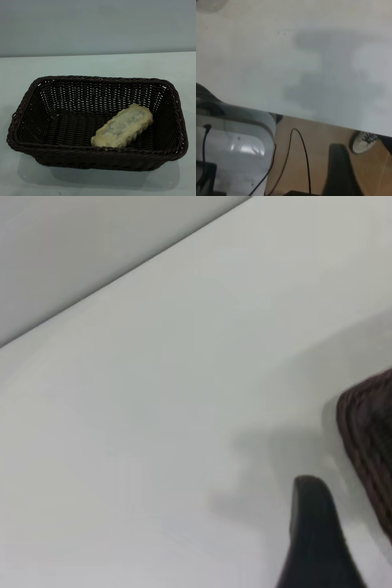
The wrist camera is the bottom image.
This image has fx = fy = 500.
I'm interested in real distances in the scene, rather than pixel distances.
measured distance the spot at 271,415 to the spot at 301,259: 0.179 metres
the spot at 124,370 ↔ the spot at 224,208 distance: 0.225 metres
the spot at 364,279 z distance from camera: 0.545 metres
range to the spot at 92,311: 0.608 metres
